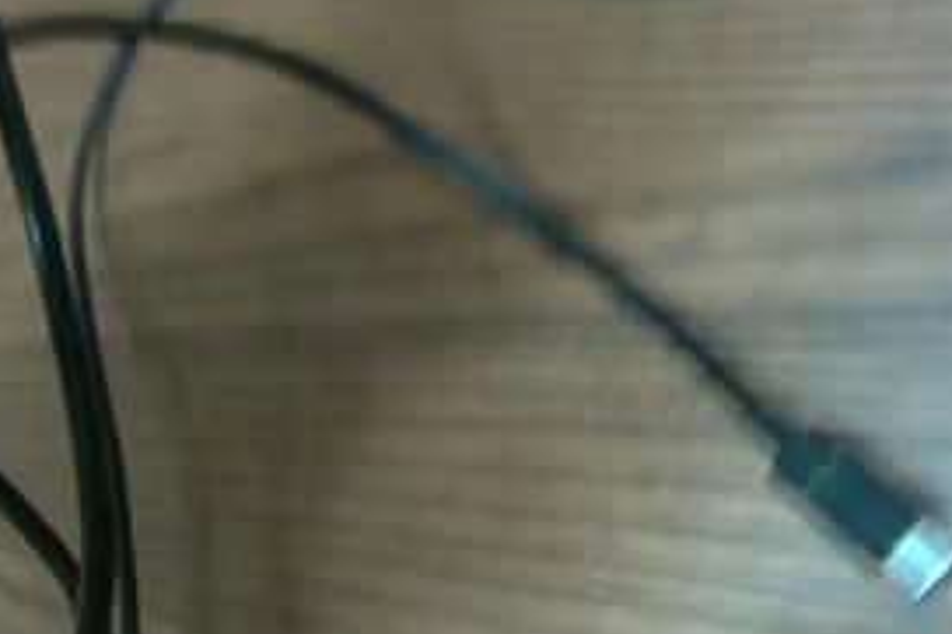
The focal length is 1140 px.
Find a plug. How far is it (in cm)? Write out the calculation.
Location: (876, 520)
Opposite edges: (782, 443), (945, 575)
Span in the image = √((945 − 782)² + (575 − 443)²) = 210 px
Physical span ≈ 3.1 cm
Distance from the camera = focal length × physical span / span in the image = 1140 × 3.1 / 210 = 16.8 cm
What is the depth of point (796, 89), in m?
0.198
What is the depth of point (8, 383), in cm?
31.3
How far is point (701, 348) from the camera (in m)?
0.199
